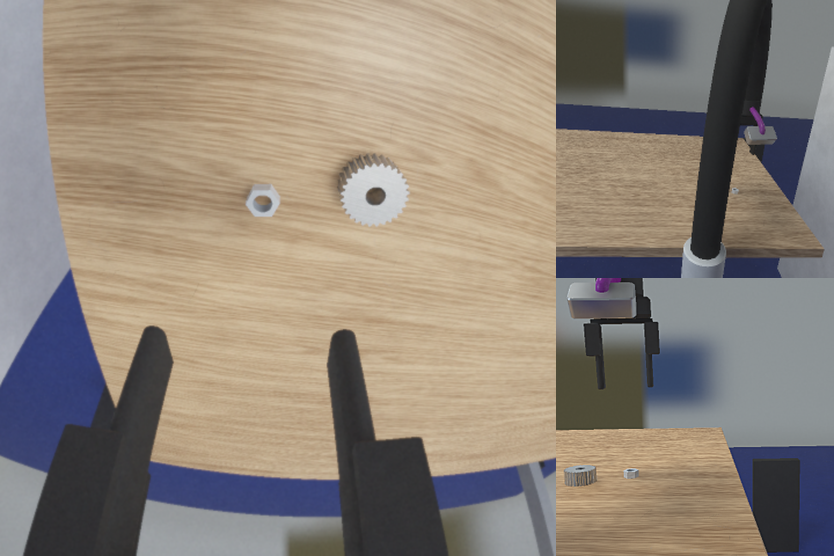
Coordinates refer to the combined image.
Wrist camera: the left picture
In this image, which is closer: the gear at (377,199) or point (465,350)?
Between the gear at (377,199) and point (465,350), the one closer to the camera is the gear at (377,199).
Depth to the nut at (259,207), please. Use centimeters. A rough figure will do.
The camera sees the nut at (259,207) at a depth of 24 centimeters.
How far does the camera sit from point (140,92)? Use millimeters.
Point (140,92) has a depth from the camera of 191 millimeters.
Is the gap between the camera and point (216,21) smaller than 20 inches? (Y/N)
Y
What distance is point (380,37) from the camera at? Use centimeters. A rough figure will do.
Point (380,37) sits 17 centimeters from the camera.
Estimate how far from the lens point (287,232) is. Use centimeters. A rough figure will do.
Seen from the camera, point (287,232) lies at a depth of 26 centimeters.
